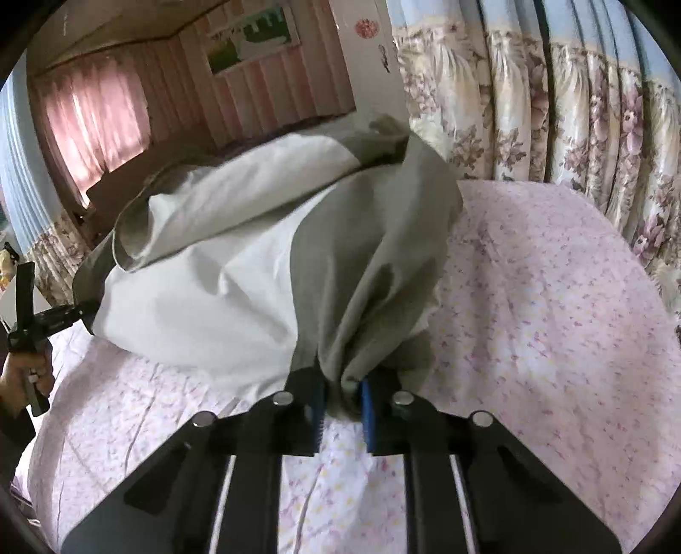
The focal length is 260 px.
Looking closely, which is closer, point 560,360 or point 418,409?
point 418,409

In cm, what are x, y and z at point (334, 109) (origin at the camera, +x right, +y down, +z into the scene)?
(-7.7, -197.1, 257.3)

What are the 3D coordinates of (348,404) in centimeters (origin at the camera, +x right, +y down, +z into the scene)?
(0.3, 5.0, 9.7)

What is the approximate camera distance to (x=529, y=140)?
0.265 meters

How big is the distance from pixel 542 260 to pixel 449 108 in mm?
239

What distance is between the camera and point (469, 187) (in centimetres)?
30.4

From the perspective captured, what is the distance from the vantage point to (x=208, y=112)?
272.9 centimetres

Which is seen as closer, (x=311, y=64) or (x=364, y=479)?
(x=364, y=479)

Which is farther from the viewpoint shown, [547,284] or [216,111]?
[216,111]

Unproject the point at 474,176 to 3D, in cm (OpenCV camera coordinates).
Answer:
(19.6, -15.2, 32.8)

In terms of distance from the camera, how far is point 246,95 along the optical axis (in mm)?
2539

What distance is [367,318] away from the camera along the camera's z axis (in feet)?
0.319

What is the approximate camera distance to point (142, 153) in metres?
2.040

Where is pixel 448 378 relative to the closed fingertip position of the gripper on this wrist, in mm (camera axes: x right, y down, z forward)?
(63, 22, 10)

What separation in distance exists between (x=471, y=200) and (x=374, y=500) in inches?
12.21

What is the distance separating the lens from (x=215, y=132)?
2959 mm

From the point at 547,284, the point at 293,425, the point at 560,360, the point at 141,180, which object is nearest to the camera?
the point at 293,425

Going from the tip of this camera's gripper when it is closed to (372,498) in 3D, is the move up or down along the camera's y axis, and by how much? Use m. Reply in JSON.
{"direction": "down", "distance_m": 0.074}

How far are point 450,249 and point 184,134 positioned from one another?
3700 mm

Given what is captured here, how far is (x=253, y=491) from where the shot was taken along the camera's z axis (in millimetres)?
43

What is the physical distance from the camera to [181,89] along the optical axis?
2.363 m

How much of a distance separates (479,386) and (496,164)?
0.336 meters

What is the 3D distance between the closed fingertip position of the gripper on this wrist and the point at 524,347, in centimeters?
11.9

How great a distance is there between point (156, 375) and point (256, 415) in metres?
0.192

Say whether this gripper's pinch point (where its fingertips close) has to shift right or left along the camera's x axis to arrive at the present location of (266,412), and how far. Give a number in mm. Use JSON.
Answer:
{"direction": "left", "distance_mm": 24}

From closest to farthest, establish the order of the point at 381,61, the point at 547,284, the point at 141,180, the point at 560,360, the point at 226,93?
the point at 560,360, the point at 547,284, the point at 381,61, the point at 141,180, the point at 226,93

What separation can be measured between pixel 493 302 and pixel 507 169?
263 mm
